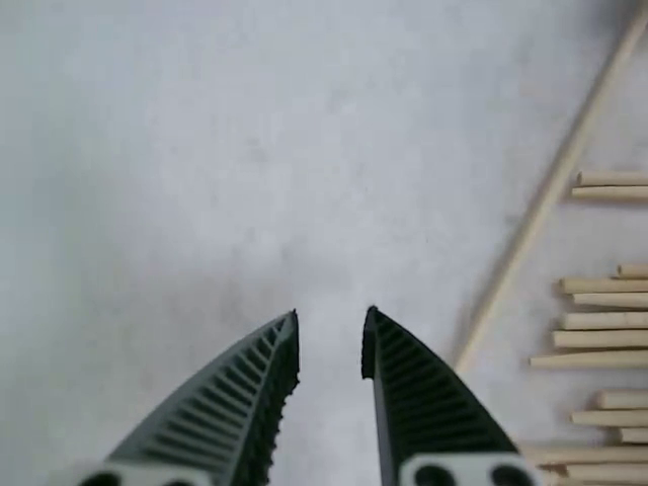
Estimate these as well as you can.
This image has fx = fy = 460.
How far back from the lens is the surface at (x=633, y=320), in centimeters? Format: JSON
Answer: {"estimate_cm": 16}
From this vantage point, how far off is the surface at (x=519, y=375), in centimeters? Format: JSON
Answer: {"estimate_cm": 16}
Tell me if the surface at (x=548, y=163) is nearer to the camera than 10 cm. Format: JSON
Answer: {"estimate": false}
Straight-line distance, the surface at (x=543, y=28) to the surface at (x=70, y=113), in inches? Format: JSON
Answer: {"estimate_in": 8}
